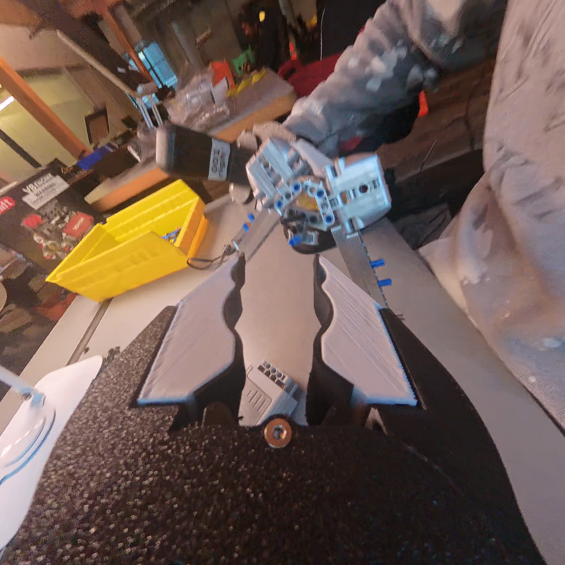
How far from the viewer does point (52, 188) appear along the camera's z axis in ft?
1.837

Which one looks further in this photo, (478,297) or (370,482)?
(478,297)

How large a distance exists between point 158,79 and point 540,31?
6.258m

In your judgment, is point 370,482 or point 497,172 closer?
point 370,482

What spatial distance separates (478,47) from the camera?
25.2cm

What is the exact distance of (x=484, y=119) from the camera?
1.582 meters

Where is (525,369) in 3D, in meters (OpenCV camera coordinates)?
(0.158, 0.057, 0.154)

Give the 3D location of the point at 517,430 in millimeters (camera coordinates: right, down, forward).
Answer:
(157, 99, 159)

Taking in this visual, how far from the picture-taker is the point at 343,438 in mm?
51

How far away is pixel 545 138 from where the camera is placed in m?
0.153

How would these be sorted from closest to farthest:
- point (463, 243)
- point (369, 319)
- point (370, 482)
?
point (370, 482)
point (369, 319)
point (463, 243)

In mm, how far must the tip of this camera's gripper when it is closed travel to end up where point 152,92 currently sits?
1226

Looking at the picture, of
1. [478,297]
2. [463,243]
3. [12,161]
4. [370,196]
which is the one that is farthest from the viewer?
[12,161]

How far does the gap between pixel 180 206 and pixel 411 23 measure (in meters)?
0.528

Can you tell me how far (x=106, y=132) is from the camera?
2.880m

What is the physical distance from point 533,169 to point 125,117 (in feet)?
19.490

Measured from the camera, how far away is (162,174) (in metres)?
0.616

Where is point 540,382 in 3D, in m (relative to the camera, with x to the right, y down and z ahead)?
(0.162, 0.063, 0.149)

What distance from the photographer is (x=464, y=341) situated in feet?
0.672

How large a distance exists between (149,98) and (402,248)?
3.786 ft

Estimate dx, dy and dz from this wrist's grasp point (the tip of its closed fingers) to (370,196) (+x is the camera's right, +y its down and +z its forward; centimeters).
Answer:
(5.1, -3.5, -1.5)

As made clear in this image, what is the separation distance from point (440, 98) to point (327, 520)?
292.0 cm

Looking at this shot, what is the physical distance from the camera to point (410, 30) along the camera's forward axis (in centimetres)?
24.9

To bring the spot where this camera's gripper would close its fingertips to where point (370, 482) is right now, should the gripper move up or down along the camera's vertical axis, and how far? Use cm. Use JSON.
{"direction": "down", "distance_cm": 5.2}

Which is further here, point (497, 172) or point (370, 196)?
point (497, 172)

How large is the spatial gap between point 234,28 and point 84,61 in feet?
8.676

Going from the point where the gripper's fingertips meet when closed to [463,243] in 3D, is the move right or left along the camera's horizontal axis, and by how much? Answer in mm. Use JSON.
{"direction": "right", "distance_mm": 165}
